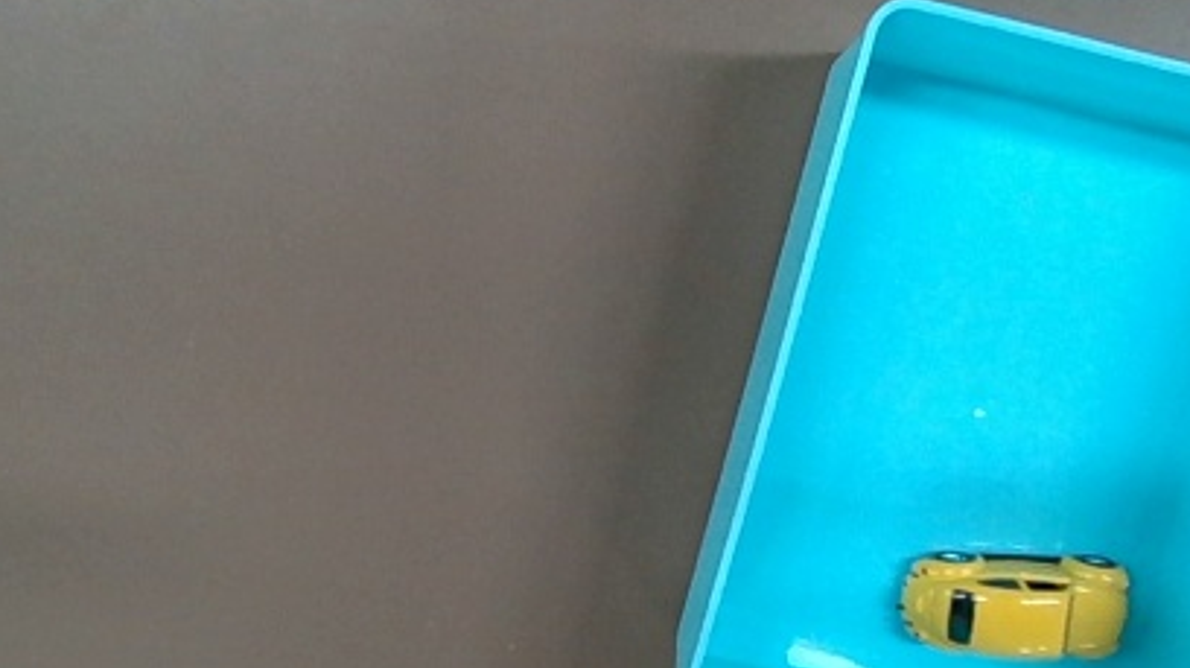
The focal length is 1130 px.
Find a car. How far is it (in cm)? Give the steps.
Location: (1013, 605)
Opposite edges: (902, 604), (1126, 611)
Size in pixels = sqrt((1126 - 902)^2 + (611 - 604)^2) = 224 px
Physical size: about 10.2 cm
Distance = focal length * physical size / size in pixels = 1130 * 10.2 / 224 = 51.5 cm
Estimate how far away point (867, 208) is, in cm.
51.7
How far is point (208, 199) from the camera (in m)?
0.53
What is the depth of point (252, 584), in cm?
56.8
